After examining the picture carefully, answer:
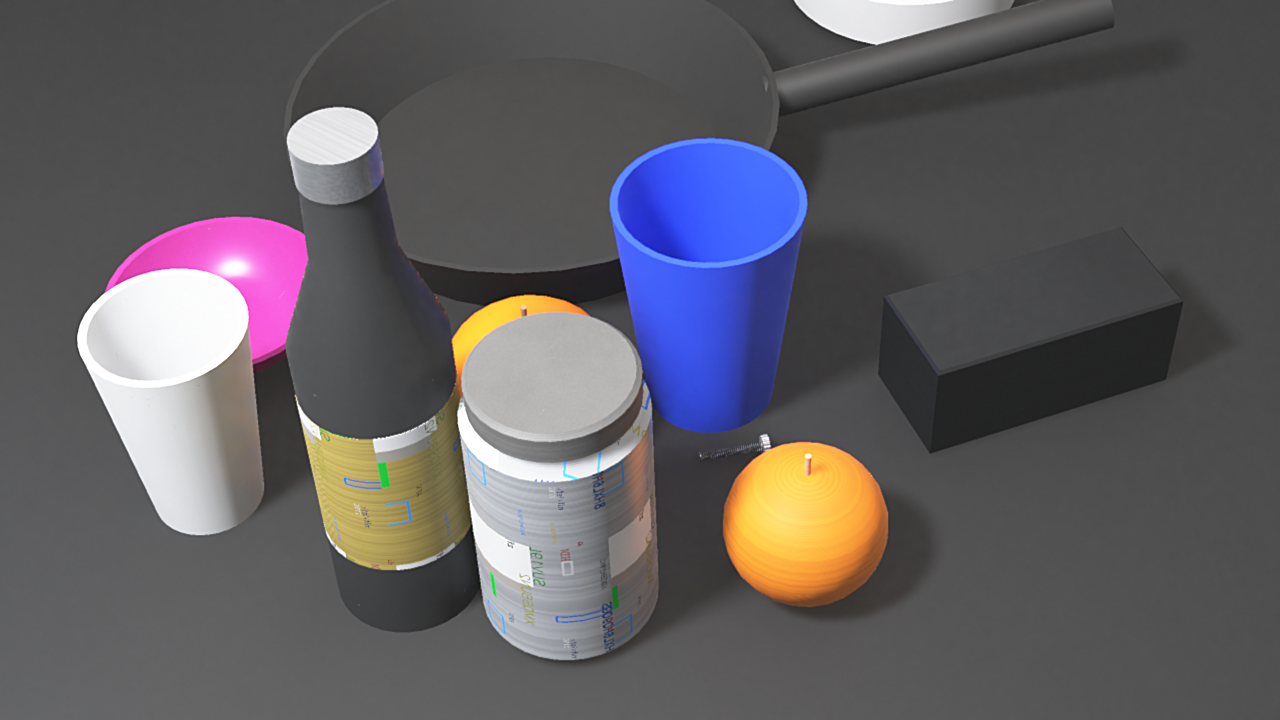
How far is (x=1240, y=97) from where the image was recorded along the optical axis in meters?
1.030

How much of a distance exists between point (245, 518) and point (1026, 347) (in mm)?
337

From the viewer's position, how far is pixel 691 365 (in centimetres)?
84.1

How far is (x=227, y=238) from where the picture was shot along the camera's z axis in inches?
37.28

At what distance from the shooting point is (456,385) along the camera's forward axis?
743 millimetres

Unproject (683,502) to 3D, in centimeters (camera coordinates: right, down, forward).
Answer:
(1.8, 6.0, 84.9)

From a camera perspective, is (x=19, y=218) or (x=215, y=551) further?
(x=19, y=218)

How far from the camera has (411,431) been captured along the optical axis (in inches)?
28.59

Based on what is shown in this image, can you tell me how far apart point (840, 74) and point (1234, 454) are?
266 mm

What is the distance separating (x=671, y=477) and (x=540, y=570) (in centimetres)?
12.6

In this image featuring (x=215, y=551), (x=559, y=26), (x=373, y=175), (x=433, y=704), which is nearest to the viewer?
(x=373, y=175)

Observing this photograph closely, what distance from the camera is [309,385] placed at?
2.339 feet

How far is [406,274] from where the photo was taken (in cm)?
70.2

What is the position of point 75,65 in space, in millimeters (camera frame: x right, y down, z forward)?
(-304, -159, 1080)

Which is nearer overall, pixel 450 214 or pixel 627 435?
pixel 627 435

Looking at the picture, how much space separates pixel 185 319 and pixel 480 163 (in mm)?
225

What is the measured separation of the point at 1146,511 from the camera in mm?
837
